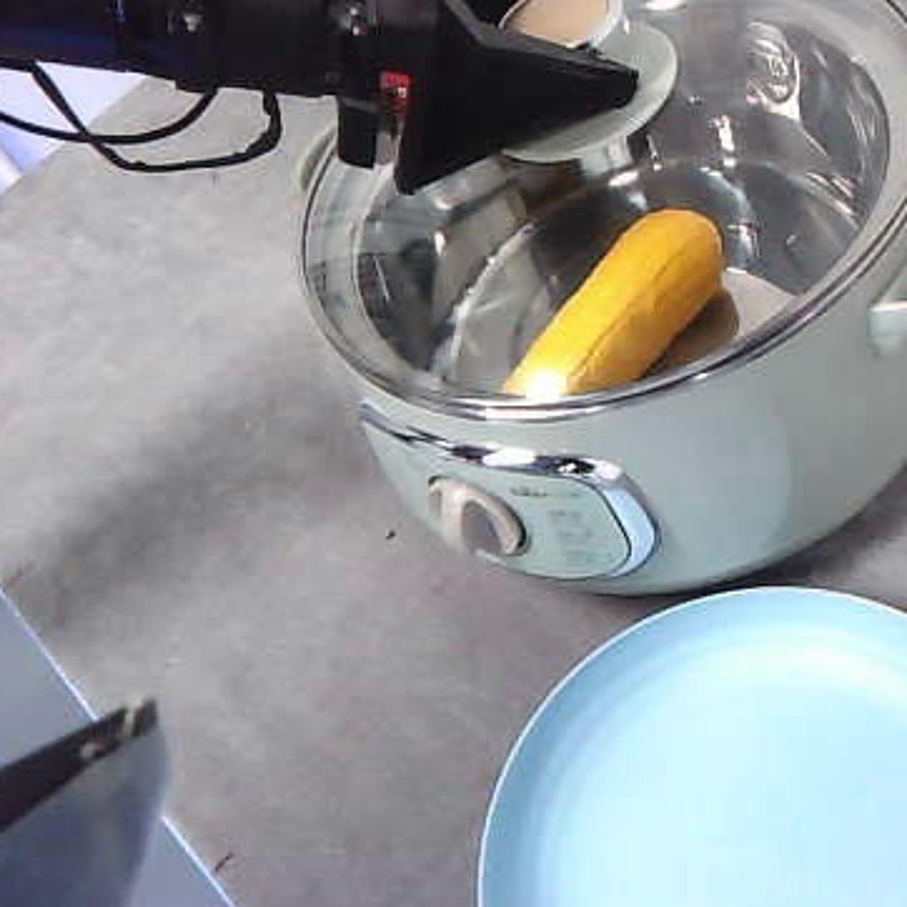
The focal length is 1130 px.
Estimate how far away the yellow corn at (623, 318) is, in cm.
46.3
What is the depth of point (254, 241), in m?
0.691
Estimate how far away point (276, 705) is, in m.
0.497
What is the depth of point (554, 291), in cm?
52.1
